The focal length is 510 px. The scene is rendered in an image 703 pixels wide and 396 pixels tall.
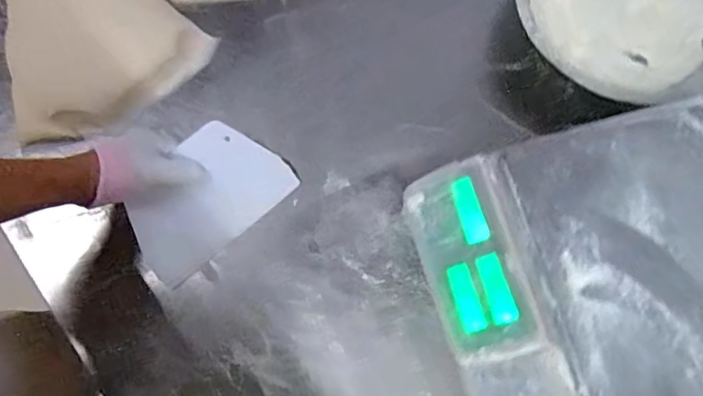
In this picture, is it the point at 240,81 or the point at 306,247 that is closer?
the point at 306,247

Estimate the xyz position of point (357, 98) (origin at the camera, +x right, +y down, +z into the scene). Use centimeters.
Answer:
(0.8, -12.7, 65.6)

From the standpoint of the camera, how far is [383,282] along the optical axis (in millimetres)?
586

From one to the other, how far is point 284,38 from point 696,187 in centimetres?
50.1

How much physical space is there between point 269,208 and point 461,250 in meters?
0.228

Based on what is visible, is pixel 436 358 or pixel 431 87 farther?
pixel 431 87

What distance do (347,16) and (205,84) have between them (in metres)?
0.208

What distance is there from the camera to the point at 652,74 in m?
0.633

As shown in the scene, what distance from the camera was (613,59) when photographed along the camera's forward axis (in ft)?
2.128

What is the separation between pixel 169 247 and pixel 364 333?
241mm

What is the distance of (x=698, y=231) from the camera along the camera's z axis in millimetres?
482

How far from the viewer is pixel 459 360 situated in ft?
1.691

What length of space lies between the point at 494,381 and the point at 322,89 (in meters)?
0.399

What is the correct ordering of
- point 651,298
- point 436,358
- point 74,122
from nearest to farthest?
point 651,298
point 436,358
point 74,122

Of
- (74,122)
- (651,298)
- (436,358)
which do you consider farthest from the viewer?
(74,122)

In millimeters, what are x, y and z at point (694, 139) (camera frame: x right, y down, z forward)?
(343, -59, 511)

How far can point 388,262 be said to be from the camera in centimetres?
59.2

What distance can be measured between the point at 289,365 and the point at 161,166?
0.264 meters

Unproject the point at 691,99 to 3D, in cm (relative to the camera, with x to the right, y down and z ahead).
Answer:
(36.0, -10.4, 54.1)

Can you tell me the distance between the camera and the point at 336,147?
2.073 ft

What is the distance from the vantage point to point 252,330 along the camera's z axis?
1.905 feet

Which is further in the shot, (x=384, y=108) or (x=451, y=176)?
(x=384, y=108)

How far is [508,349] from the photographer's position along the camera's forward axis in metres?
0.492
